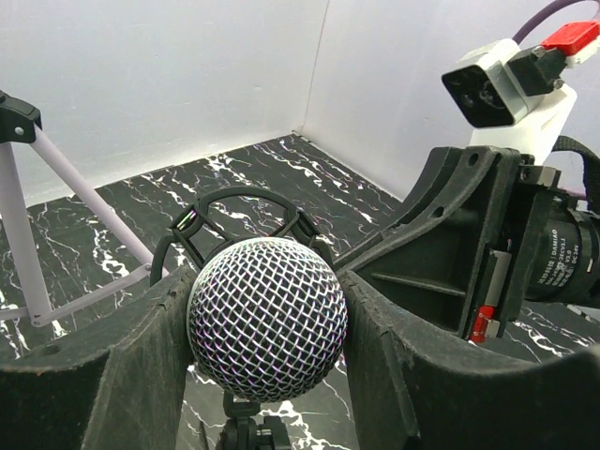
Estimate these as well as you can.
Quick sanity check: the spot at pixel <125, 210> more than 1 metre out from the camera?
Nope
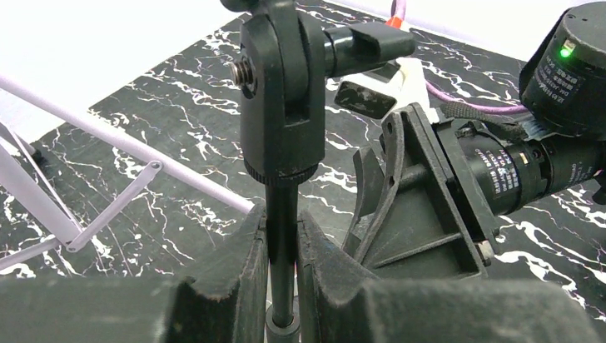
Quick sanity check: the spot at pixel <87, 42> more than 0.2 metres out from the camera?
Yep
